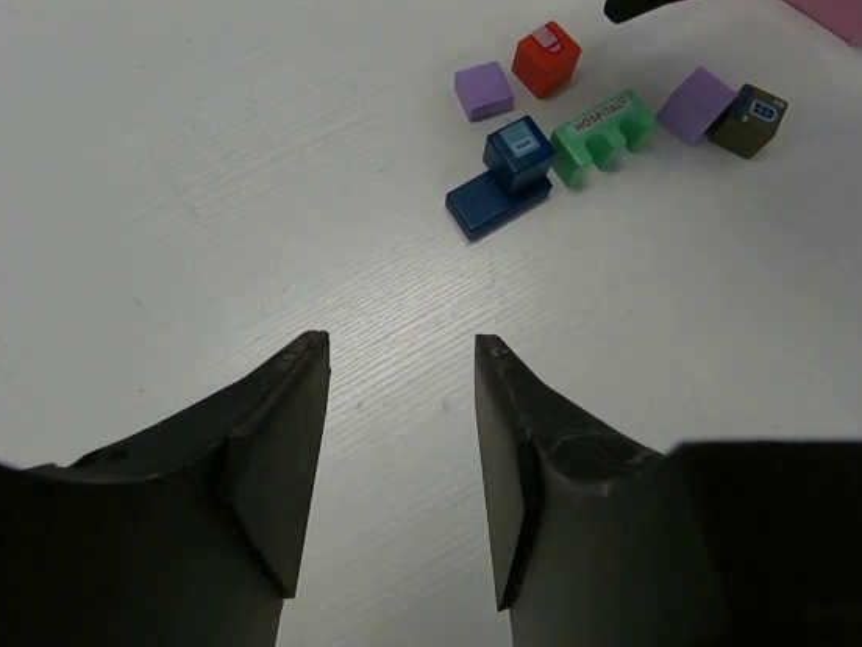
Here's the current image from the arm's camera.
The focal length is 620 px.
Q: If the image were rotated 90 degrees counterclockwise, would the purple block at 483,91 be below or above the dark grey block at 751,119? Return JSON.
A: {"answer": "below"}
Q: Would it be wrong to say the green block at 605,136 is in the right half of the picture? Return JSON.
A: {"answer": "no"}
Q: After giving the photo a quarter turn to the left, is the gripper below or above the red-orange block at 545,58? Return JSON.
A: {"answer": "below"}
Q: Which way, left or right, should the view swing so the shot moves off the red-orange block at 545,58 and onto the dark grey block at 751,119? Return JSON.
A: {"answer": "right"}
